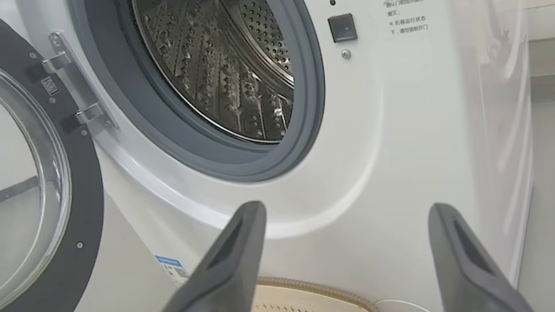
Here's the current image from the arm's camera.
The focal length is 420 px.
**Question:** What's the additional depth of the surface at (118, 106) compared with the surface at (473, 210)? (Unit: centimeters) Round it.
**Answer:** 24 centimeters

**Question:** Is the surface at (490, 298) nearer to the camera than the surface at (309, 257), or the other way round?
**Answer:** the surface at (490, 298)

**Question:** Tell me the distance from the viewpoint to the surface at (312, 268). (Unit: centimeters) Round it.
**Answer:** 54 centimeters

